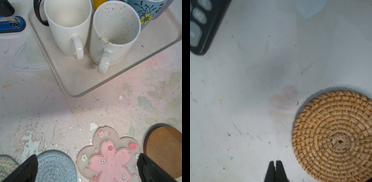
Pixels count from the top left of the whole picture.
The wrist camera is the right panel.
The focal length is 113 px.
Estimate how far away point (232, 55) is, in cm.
14.2
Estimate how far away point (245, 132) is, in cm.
15.1
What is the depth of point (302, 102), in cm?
13.6
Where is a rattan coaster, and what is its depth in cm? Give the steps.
Pixel: (341, 137)
Edge pixels: (318, 180), (365, 96)
Apparent size = sqrt((365 - 318)**2 + (180 - 96)**2) = 96 px
Physical size ~ 10.7 cm
Distance = focal length * physical size / apparent size = 113 * 10.7 / 96 = 12.6 cm
